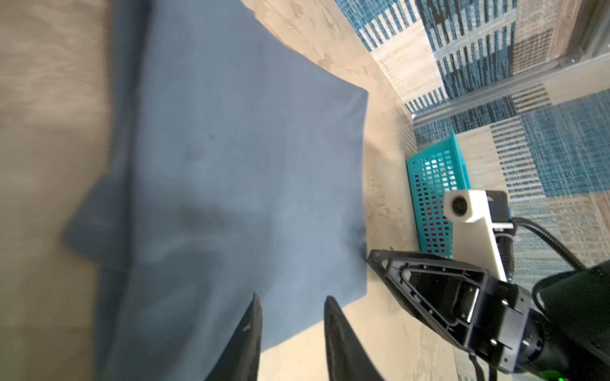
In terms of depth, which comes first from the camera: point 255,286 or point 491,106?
point 255,286

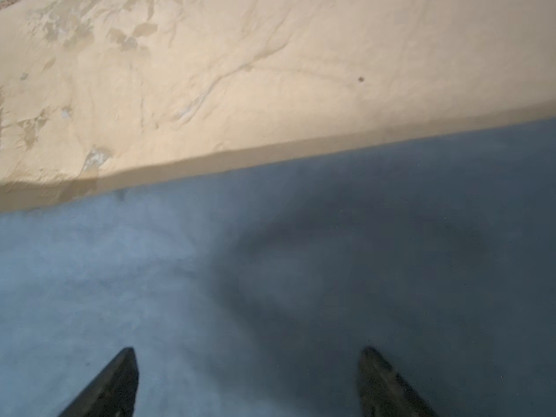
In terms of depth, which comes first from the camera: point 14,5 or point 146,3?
point 146,3

